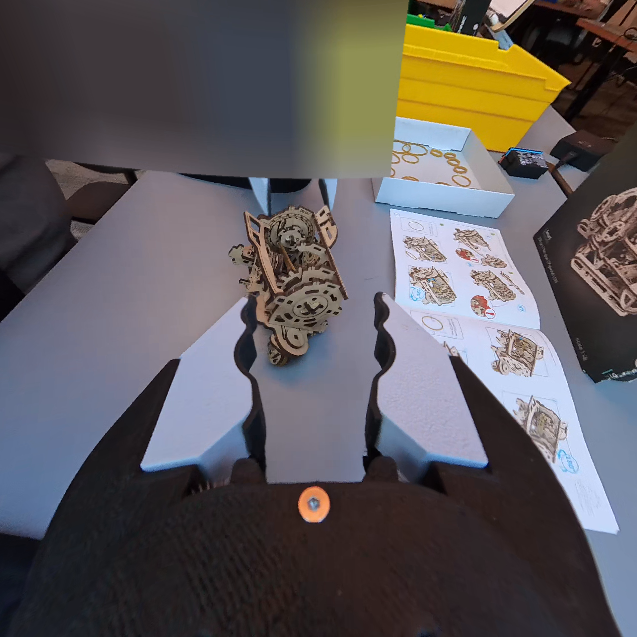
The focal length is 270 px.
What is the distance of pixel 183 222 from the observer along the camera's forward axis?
0.918ft

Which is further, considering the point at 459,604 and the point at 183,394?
the point at 183,394

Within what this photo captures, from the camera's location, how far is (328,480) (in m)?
0.171

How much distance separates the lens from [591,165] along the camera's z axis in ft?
1.525

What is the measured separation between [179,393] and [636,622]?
0.886 ft

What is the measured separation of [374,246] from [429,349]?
0.222 m

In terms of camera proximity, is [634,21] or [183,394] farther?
[634,21]

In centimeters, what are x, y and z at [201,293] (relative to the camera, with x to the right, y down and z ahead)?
(-10.2, -2.2, 23.4)

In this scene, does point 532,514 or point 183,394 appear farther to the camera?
point 183,394

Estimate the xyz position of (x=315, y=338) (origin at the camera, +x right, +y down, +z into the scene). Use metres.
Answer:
(-0.002, 0.017, 0.223)

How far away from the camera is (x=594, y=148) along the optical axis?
465 millimetres

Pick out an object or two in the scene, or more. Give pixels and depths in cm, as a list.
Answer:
- black box (600, 275): 23.9 cm
- white tray (482, 203): 33.6 cm

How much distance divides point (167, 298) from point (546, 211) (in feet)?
1.634

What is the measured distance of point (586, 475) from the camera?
0.186m

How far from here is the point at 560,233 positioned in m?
0.296

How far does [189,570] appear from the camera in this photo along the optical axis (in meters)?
0.042

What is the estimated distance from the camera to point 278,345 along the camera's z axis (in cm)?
18.0

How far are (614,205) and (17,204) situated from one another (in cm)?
51.2
